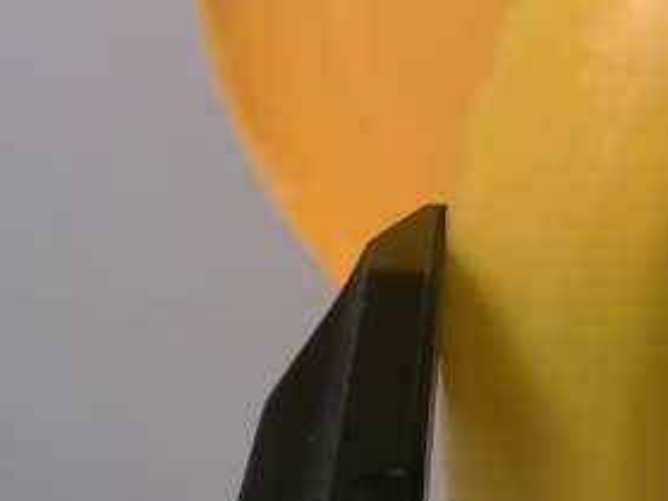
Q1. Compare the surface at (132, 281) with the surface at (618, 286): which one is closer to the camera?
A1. The surface at (618, 286), it seems.

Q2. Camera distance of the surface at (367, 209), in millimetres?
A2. Its depth is about 241 millimeters.

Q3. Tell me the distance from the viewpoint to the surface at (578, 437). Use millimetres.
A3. Looks like 104 millimeters.

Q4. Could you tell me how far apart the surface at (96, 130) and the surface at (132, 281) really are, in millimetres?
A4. About 59 millimeters, straight-line.

